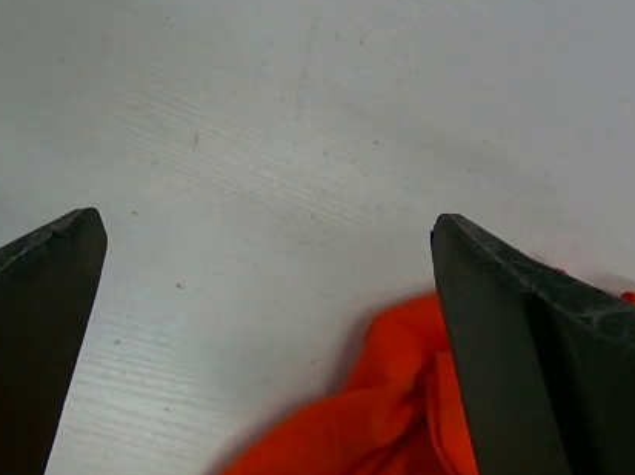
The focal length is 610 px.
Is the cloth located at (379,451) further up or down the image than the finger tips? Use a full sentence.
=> In the image, the cloth located at (379,451) appears further down.
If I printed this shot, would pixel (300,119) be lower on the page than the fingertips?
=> No.
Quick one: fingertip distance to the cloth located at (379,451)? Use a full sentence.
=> The Euclidean distance from the gripper fingertips to the cloth located at (379,451) is 26 cm.
